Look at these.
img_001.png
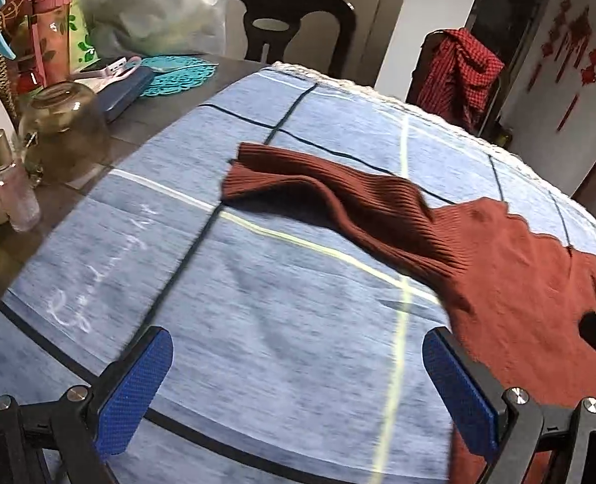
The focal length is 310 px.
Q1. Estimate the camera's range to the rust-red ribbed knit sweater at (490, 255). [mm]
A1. 268 millimeters

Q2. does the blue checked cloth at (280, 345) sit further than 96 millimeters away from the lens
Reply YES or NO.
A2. YES

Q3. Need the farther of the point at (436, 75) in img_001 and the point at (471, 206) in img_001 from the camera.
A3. the point at (436, 75) in img_001

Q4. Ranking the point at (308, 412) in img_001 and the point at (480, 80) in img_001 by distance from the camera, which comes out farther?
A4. the point at (480, 80) in img_001

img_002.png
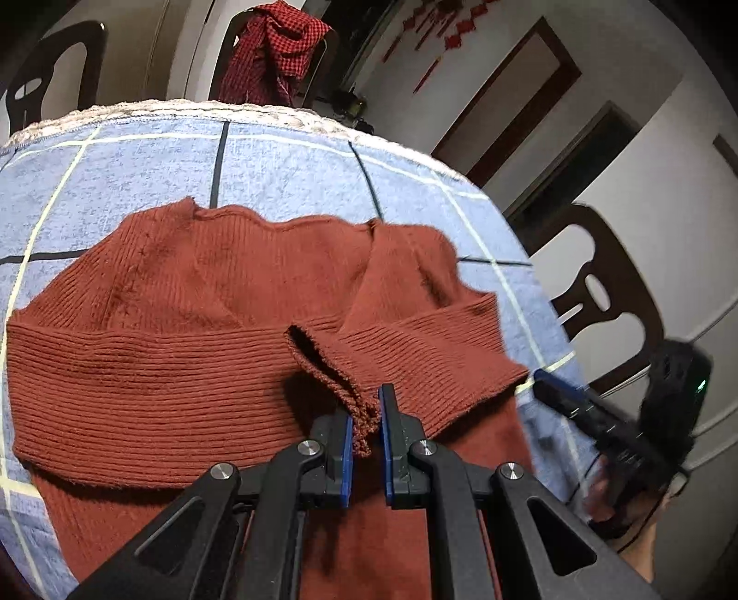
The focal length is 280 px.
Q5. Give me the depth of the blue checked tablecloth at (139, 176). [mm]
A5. 160 millimeters

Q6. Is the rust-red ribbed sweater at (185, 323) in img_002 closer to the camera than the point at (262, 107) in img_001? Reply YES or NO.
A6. YES

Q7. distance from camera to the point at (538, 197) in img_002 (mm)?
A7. 2287 millimeters

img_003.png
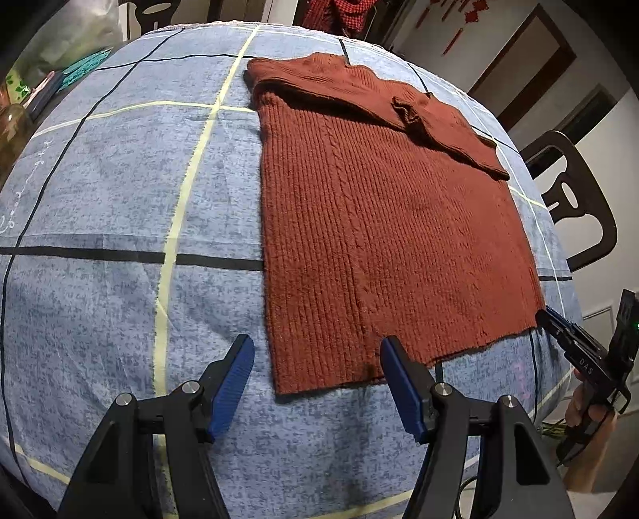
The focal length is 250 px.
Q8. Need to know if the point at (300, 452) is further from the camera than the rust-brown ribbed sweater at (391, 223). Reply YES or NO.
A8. NO

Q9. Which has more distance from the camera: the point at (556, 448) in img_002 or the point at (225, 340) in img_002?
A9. the point at (556, 448) in img_002

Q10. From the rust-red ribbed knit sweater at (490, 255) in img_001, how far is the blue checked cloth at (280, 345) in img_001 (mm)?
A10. 229 millimeters

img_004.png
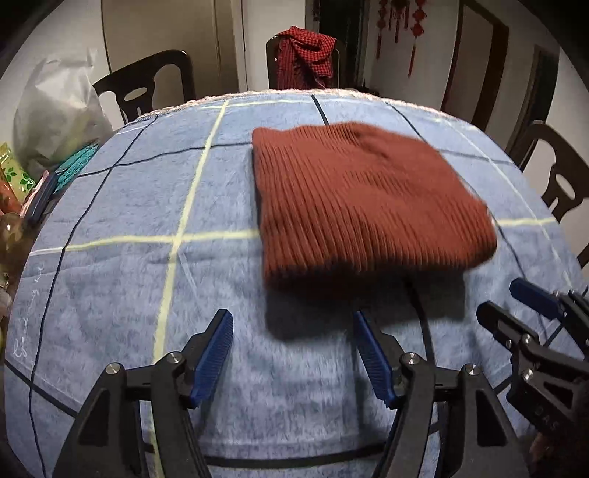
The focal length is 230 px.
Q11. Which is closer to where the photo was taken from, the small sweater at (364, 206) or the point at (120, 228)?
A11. the small sweater at (364, 206)

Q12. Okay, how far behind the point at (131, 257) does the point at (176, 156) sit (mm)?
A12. 93 millimeters

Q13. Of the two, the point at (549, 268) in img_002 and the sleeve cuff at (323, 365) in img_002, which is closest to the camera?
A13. the sleeve cuff at (323, 365) in img_002

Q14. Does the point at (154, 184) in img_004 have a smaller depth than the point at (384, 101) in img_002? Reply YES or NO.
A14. YES

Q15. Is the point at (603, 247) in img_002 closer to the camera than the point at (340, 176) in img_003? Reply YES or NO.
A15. NO

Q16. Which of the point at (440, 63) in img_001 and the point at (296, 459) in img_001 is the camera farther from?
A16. the point at (440, 63) in img_001

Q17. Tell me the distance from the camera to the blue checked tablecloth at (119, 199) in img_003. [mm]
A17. 120 millimeters

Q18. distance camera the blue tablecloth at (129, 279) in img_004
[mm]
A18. 137 millimeters

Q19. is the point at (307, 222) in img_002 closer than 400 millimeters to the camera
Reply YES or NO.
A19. YES

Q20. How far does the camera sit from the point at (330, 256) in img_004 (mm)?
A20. 105 millimeters

